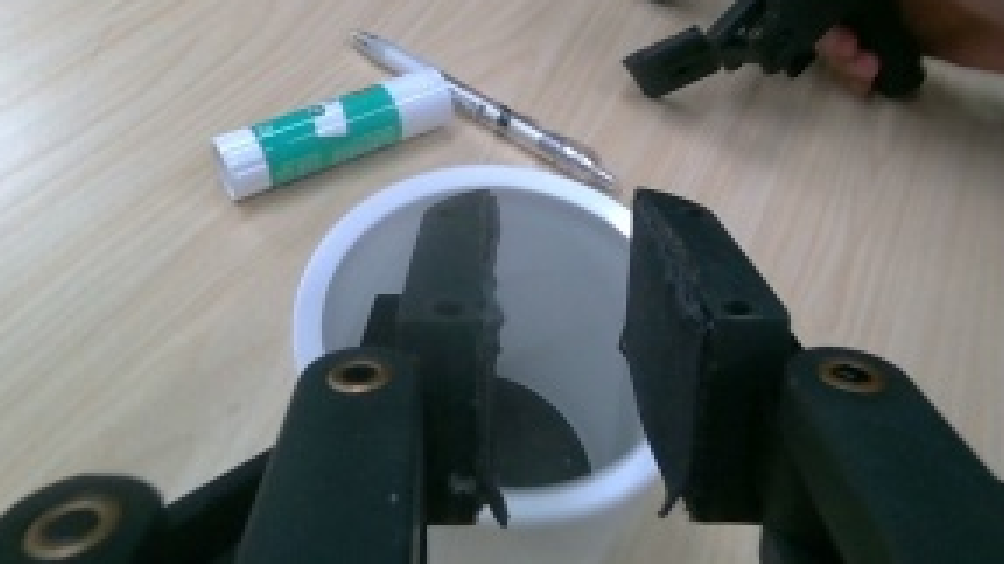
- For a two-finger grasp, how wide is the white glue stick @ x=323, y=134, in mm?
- 23 millimeters.
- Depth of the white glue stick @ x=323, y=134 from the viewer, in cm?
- 29.5 centimeters.
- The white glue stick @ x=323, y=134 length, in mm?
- 95 millimeters.
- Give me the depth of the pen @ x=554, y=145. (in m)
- 0.324 meters.
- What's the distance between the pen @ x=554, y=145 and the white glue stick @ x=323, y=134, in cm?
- 9.6 centimeters.
